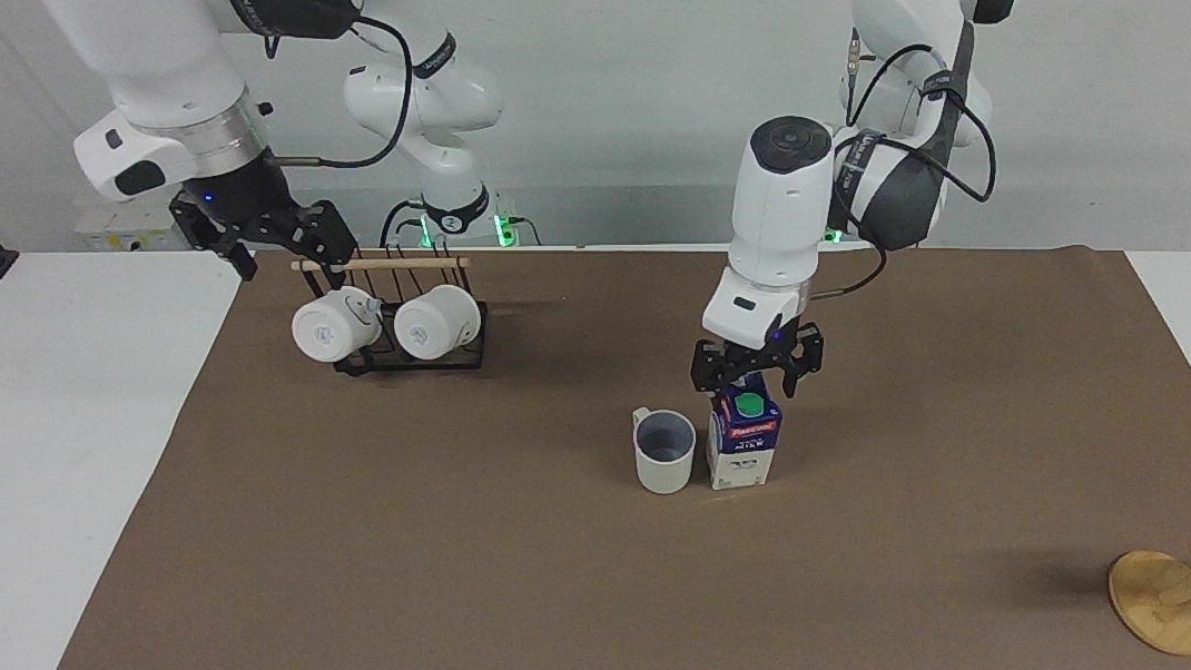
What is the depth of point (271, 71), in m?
1.57
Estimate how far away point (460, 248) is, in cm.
132.7
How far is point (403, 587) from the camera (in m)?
0.88
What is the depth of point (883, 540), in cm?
92.9
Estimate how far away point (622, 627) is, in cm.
85.5
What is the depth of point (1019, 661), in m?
0.84
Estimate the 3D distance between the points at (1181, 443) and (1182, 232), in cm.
147.9
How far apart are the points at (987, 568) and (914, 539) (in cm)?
9.7
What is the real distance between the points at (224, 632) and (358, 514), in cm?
20.0
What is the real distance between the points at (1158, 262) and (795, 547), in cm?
91.6
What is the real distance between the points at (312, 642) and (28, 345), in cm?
73.8
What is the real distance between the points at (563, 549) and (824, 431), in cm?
41.8
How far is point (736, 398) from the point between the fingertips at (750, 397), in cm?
2.2
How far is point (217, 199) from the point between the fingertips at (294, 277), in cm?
14.6
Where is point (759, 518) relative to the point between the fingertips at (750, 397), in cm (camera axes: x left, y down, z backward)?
-2.5, 16.9, -11.0
